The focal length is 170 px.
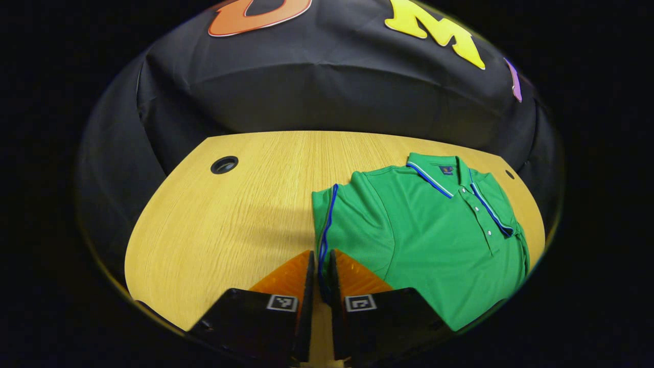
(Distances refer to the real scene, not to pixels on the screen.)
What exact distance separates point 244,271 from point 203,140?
0.426m

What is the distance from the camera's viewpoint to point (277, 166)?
23.7 cm

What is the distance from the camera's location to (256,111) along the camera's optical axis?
1.016ft

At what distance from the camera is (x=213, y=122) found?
313 millimetres

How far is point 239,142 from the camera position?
30.8 centimetres

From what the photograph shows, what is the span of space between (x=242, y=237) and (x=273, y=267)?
4.7 centimetres

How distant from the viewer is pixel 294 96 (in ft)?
0.962

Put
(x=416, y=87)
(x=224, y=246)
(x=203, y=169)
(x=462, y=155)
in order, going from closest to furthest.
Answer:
1. (x=224, y=246)
2. (x=203, y=169)
3. (x=416, y=87)
4. (x=462, y=155)

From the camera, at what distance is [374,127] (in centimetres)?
35.0

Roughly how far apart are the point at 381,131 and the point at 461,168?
21.3 cm

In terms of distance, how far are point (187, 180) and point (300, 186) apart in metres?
0.203

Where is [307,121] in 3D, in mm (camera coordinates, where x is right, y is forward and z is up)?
(-41, 342, 168)

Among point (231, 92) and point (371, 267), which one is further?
point (231, 92)

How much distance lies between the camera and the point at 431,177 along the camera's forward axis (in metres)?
0.221

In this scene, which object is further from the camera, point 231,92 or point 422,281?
point 231,92

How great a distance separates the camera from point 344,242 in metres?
0.148

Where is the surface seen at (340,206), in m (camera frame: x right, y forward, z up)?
(0.016, 0.179, -0.025)

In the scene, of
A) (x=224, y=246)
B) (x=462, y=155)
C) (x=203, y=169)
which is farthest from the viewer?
(x=462, y=155)

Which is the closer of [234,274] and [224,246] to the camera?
[234,274]

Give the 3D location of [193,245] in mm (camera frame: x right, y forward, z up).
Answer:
(-139, 120, -70)

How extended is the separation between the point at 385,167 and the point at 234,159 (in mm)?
257

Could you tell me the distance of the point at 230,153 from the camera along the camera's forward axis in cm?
27.0

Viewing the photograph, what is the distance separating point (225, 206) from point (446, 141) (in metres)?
0.541
